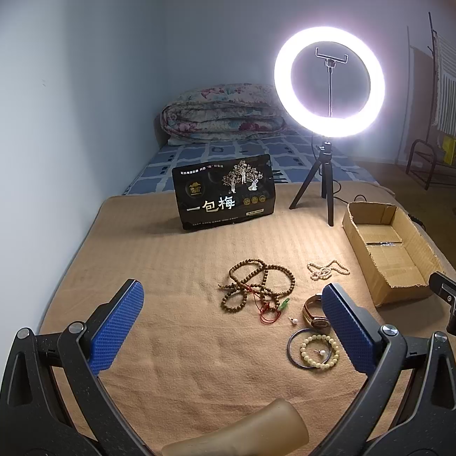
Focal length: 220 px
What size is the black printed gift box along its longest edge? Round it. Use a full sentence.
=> Judging from the image, the black printed gift box is about 23cm long.
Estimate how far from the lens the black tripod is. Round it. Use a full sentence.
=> The distance from the camera to the black tripod is 47cm.
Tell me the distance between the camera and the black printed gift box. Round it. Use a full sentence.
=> The black printed gift box is at a depth of 49cm.
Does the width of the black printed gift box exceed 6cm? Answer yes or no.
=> yes
